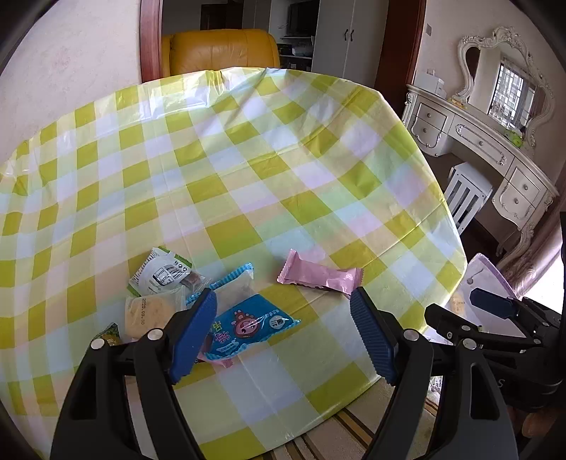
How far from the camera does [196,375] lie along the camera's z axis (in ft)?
0.497

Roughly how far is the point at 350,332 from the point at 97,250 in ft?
1.096

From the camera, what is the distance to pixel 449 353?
61mm

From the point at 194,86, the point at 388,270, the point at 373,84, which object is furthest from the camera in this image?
the point at 373,84

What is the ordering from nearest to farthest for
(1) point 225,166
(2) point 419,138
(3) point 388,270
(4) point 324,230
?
(3) point 388,270 → (4) point 324,230 → (1) point 225,166 → (2) point 419,138

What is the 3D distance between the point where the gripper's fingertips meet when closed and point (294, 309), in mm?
85

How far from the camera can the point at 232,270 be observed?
229 mm

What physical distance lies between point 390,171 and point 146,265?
0.364 metres

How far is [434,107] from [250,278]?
141.4 centimetres

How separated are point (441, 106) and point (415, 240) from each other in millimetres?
1199

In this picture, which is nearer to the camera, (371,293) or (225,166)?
(371,293)

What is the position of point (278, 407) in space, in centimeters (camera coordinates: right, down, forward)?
(-0.5, 14.3, 14.1)

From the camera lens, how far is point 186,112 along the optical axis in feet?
1.317

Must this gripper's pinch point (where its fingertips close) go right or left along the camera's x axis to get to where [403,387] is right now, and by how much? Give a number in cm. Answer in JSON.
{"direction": "right", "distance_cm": 3.6}

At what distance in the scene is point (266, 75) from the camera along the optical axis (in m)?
0.430

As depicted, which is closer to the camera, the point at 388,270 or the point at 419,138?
the point at 388,270

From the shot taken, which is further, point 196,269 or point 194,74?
point 194,74

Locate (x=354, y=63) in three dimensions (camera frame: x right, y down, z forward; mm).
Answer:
(607, -1477, 1371)

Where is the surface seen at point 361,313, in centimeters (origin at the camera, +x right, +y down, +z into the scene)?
(3.8, 3.8, 9.8)

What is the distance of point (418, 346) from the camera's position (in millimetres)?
62

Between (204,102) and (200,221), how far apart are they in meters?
0.335

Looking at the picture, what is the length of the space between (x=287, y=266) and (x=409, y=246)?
0.185 m

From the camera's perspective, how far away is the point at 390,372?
0.061 metres

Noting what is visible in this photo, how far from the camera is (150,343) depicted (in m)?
0.064

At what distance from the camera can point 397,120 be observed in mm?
294

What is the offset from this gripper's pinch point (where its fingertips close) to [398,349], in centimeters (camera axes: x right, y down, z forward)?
(4.4, 0.8, -6.4)

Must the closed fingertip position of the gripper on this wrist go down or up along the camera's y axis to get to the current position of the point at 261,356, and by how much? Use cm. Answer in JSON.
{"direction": "down", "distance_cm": 7.3}
